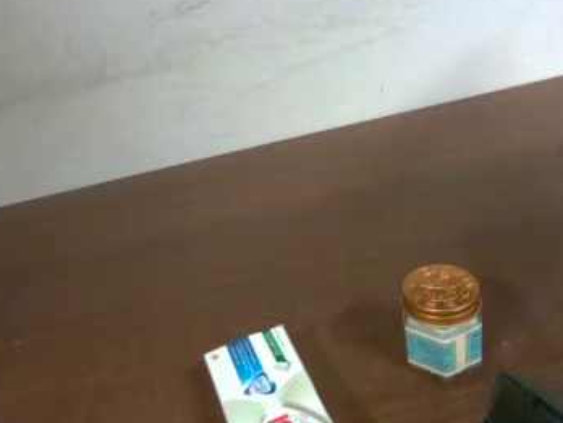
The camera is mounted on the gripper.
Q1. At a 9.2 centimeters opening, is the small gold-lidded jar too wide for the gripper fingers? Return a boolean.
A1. False

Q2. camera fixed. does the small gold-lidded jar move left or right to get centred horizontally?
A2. Left

